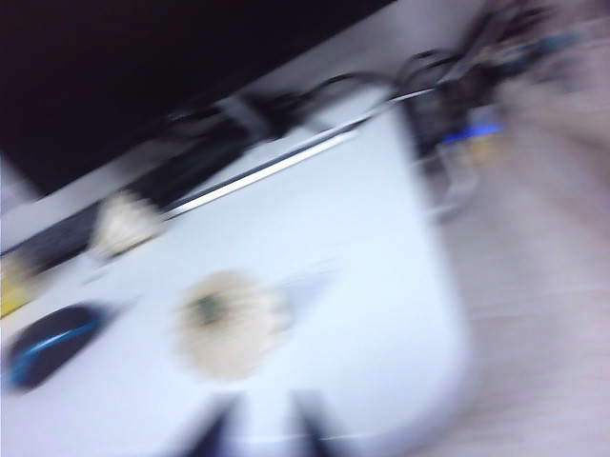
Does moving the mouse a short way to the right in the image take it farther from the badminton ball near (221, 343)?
no
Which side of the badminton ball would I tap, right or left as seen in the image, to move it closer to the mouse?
right
